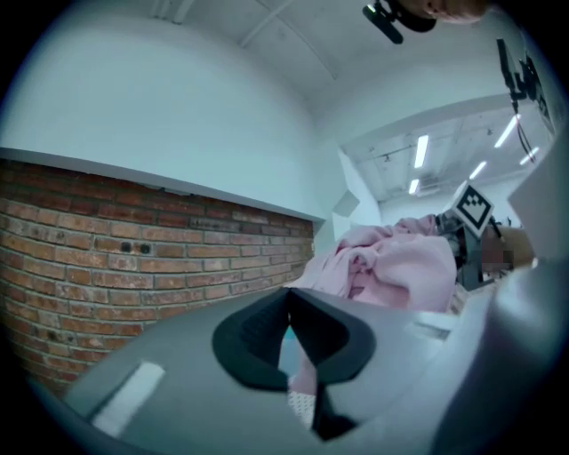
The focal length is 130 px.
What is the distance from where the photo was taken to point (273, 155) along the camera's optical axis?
0.73m

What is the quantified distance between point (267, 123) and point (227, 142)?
1.268ft

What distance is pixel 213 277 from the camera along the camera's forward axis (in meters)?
0.51

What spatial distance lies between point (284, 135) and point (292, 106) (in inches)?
23.06

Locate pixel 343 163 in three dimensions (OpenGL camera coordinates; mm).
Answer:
(494, 503, -1046)

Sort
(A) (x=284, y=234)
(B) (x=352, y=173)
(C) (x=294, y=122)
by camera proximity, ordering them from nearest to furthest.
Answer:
(A) (x=284, y=234) < (C) (x=294, y=122) < (B) (x=352, y=173)

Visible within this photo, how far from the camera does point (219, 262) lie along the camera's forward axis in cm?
54.3

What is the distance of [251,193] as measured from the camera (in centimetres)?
57.4

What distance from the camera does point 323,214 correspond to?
3.466 feet

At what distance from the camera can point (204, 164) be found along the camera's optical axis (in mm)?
431

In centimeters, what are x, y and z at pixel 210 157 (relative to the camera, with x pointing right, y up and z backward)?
(-29.5, 25.2, -45.0)

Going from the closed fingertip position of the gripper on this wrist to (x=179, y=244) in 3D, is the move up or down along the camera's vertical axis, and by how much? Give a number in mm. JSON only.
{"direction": "down", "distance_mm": 35}

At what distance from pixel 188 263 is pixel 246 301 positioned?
1.720 feet

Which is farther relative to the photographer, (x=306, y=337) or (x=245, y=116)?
(x=245, y=116)

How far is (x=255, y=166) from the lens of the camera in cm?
61.9

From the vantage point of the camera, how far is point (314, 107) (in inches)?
55.33

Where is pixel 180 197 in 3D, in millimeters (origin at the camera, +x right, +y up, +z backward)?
(-436, 102, -466)

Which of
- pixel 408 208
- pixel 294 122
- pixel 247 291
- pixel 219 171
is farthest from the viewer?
pixel 408 208

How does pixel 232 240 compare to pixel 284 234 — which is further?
pixel 284 234

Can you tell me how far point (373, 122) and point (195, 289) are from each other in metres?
1.72

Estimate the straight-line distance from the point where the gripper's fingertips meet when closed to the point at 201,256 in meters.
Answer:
0.53

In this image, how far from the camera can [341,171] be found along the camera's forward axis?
3.306 ft

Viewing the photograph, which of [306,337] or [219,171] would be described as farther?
[219,171]

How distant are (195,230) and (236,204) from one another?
240 millimetres

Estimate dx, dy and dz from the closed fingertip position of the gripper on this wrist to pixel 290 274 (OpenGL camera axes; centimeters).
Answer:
(1.9, -29.2, -74.3)

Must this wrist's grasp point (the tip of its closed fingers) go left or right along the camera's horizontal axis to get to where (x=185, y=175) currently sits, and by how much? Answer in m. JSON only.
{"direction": "left", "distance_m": 0.349}

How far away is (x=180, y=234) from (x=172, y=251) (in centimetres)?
7.4
